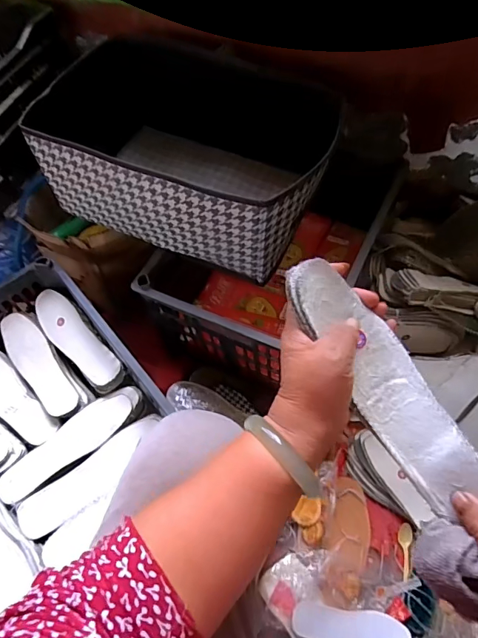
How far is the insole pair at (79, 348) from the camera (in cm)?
73.6
